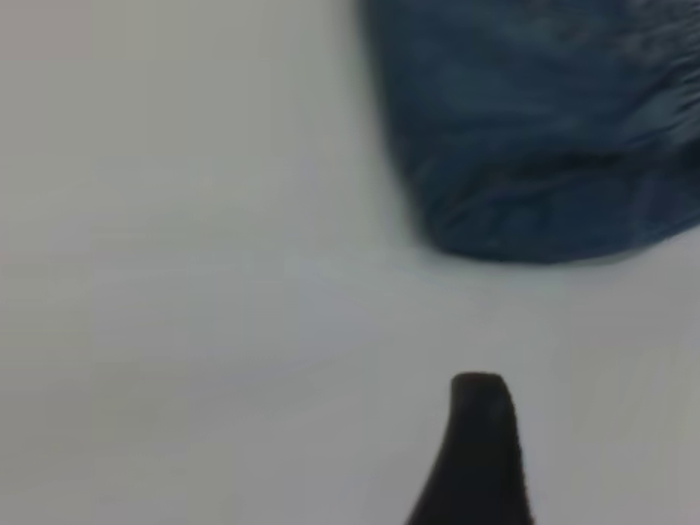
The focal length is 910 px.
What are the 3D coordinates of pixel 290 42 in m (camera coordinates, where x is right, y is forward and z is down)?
(-0.041, 0.632, -0.152)

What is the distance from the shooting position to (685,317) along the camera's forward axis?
565mm

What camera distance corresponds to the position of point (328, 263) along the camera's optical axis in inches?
21.45

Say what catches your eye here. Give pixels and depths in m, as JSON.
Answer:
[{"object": "pants", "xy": [558, 109], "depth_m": 0.585}]

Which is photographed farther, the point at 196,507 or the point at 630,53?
the point at 630,53

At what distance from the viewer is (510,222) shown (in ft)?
1.836

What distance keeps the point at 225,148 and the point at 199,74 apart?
0.206ft

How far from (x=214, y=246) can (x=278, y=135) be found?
0.093 m

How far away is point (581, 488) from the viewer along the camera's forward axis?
0.497 meters

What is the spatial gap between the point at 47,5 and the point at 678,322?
0.456 meters

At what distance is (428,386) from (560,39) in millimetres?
265

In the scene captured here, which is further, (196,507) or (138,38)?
(138,38)

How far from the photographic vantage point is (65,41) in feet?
1.971

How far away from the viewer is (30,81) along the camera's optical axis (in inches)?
22.83

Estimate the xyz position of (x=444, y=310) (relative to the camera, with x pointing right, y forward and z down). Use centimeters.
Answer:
(5.6, 54.0, 2.8)

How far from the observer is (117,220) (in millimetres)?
538

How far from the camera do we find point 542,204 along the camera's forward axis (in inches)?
22.28
